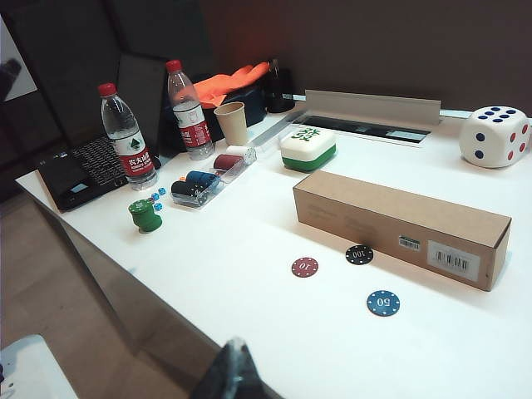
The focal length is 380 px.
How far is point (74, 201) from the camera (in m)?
0.825
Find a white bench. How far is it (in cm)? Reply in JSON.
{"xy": [250, 275], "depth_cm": 54.7}
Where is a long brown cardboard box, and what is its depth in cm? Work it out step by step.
Location: (399, 225)
Endpoints: (295, 203), (506, 256)
Size in the image = sqrt((506 - 295)^2 + (256 - 203)^2) = 218 px
Physical size: about 29.3 cm
Depth = focal length * physical size / size in the image = 380 * 29.3 / 218 = 51.1 cm
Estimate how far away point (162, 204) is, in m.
0.775
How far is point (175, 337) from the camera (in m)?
1.383
